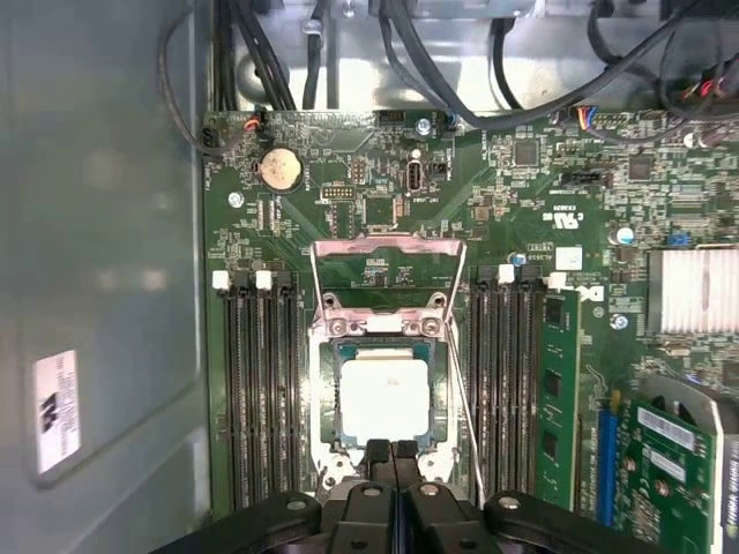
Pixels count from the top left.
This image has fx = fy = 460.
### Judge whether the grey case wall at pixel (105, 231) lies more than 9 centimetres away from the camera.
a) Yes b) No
a

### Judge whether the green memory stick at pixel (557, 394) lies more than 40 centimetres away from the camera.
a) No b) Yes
a

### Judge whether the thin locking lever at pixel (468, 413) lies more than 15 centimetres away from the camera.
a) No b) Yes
b

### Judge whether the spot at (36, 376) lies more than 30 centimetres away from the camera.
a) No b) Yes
a

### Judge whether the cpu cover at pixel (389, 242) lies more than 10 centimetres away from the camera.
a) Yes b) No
a

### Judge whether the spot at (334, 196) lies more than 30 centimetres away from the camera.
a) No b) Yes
a

